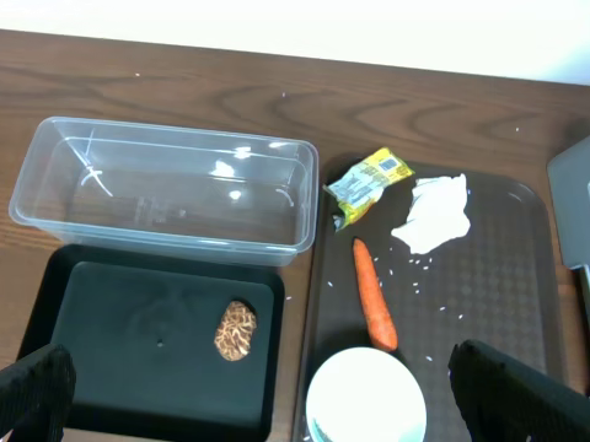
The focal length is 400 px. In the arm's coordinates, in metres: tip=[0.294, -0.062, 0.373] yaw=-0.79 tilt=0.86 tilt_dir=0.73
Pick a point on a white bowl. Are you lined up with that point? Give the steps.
White bowl: pixel (365, 400)
Going straight down, the gripper lands at: (240, 383)
Gap right in the image ≈ 0.133 m
Gap up in the image ≈ -0.016 m
Image right, in the arm's axes = (cos(yaw), sin(yaw)) = (cos(-0.79), sin(-0.79)) = (0.704, -0.710)
Image up, in the arm's axes = (-sin(yaw), cos(yaw)) = (0.710, 0.704)
Move = gap right × image right + gap up × image up = 0.133 × (0.704, -0.710) + (-0.016) × (0.710, 0.704) = (0.082, -0.106) m
Target = tip + move = (0.294, -0.062) + (0.082, -0.106) = (0.376, -0.168) m
Distance to move = √(0.082² + (-0.106)²) = 0.134 m
Lined up (within 0.02 m)? 0.134 ≥ 0.02, so no
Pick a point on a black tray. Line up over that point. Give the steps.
Black tray: pixel (130, 306)
Going straight down, the gripper lands at: (240, 383)
Gap right in the image ≈ -0.131 m
Gap up in the image ≈ 0.084 m
Image right, in the arm's axes = (cos(yaw), sin(yaw)) = (cos(-0.79), sin(-0.79)) = (0.704, -0.710)
Image up, in the arm's axes = (-sin(yaw), cos(yaw)) = (0.710, 0.704)
Move = gap right × image right + gap up × image up = -0.131 × (0.704, -0.710) + 0.084 × (0.710, 0.704) = (-0.033, 0.152) m
Target = tip + move = (0.294, -0.062) + (-0.033, 0.152) = (0.261, 0.090) m
Distance to move = √((-0.033)² + 0.152²) = 0.156 m
Lined up before the move (within 0.02 m)? 0.156 ≥ 0.02, so no
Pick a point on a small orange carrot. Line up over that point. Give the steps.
Small orange carrot: pixel (381, 329)
Going straight down, the gripper lands at: (240, 383)
Gap right in the image ≈ 0.155 m
Gap up in the image ≈ 0.057 m
Image right, in the arm's axes = (cos(yaw), sin(yaw)) = (cos(-0.79), sin(-0.79)) = (0.704, -0.710)
Image up, in the arm's axes = (-sin(yaw), cos(yaw)) = (0.710, 0.704)
Move = gap right × image right + gap up × image up = 0.155 × (0.704, -0.710) + 0.057 × (0.710, 0.704) = (0.150, -0.070) m
Target = tip + move = (0.294, -0.062) + (0.150, -0.070) = (0.444, -0.132) m
Distance to move = √(0.150² + (-0.070)²) = 0.166 m
Lined up before the move (within 0.02 m)? 0.166 ≥ 0.02, so no
